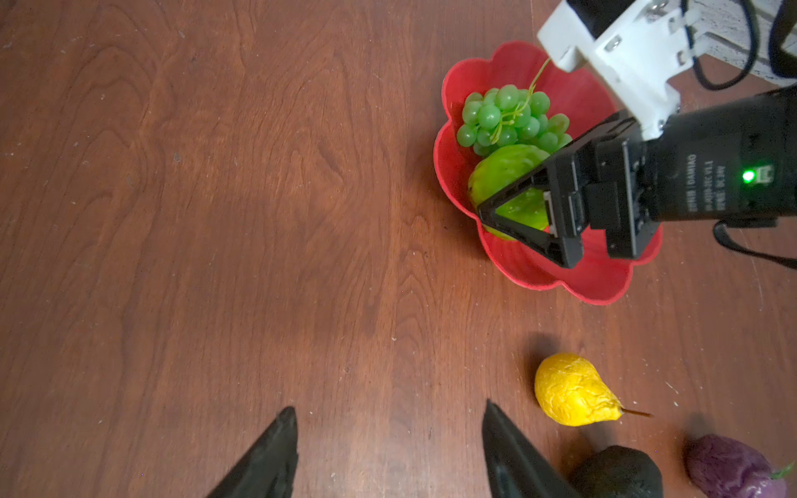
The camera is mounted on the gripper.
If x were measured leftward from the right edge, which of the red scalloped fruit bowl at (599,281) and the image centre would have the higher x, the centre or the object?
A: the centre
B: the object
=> A: the centre
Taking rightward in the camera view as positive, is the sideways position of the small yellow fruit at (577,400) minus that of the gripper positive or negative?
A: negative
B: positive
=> B: positive
